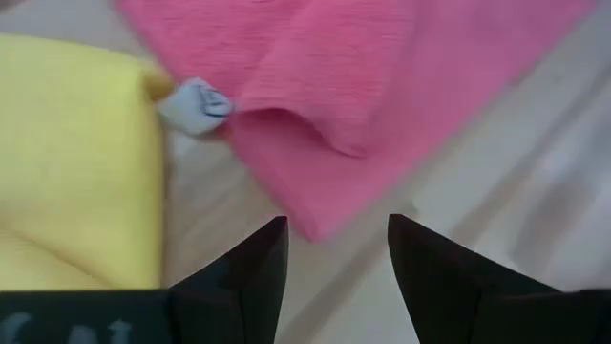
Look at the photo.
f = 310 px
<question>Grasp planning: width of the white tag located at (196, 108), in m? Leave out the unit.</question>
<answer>0.024</answer>
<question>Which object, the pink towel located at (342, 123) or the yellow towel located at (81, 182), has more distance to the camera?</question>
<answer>pink towel</answer>
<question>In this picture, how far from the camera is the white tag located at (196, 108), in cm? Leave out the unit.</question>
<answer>12.4</answer>
